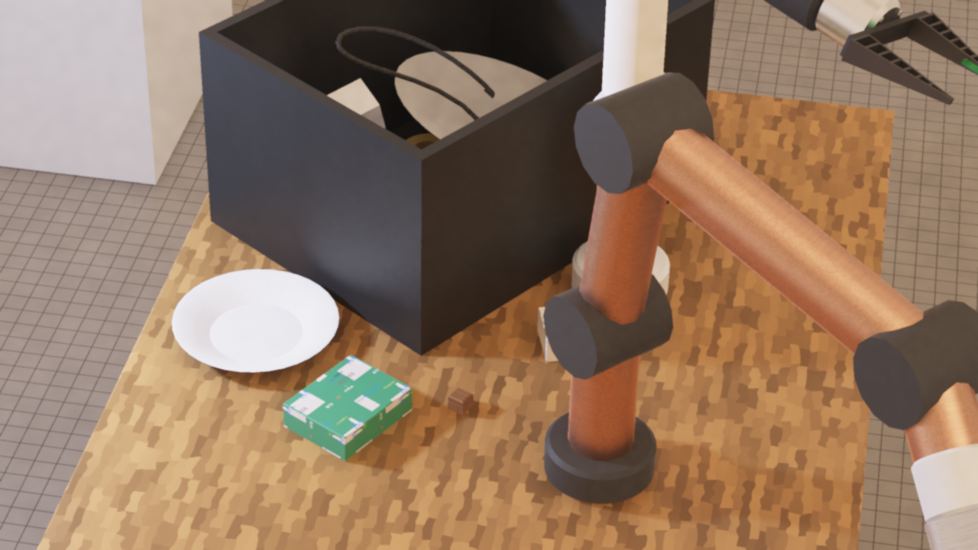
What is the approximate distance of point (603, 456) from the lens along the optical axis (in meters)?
2.06

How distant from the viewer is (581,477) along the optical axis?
205.1cm

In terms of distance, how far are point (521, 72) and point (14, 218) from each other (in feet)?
4.34

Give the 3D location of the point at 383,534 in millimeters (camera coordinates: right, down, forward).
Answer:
(-90, 220, 2035)

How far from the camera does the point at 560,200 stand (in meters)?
2.29

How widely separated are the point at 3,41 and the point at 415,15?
49.92 inches

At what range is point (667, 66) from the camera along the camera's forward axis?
2.32m

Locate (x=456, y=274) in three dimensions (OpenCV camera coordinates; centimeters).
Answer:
(-3.0, 0.0, 221.2)

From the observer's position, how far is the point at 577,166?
2280mm

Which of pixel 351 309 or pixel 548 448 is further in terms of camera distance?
pixel 351 309

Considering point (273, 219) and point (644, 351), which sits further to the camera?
point (273, 219)

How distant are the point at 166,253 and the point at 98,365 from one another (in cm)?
26.9

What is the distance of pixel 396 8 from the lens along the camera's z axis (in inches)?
96.03

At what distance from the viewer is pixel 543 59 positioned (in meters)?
2.53

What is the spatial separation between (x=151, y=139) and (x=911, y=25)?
1.77 m

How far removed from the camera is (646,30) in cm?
211.2

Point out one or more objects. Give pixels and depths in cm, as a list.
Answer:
- plate (255, 320): 226.0 cm

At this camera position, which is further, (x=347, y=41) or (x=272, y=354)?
(x=347, y=41)
